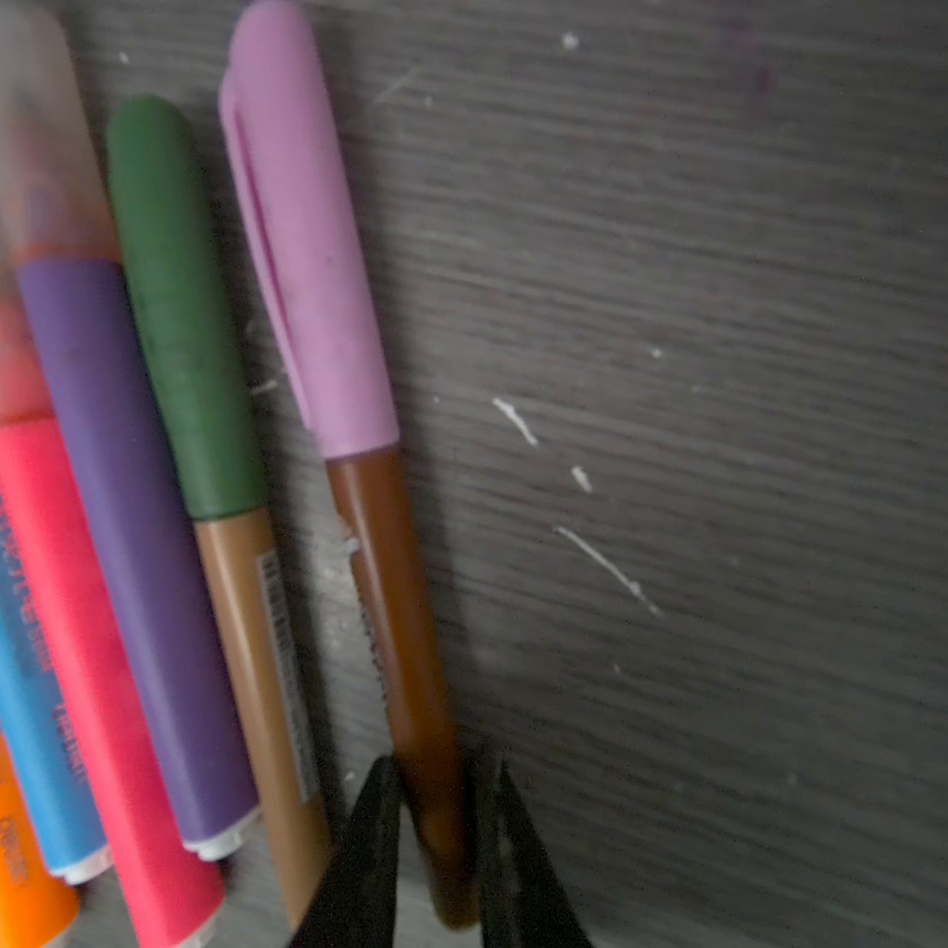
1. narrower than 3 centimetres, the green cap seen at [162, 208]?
Yes.
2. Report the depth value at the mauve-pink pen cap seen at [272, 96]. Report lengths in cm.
7
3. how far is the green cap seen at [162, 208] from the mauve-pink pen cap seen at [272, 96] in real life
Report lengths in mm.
23
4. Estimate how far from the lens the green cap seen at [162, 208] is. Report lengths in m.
0.08
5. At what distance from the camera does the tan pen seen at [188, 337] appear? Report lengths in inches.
3
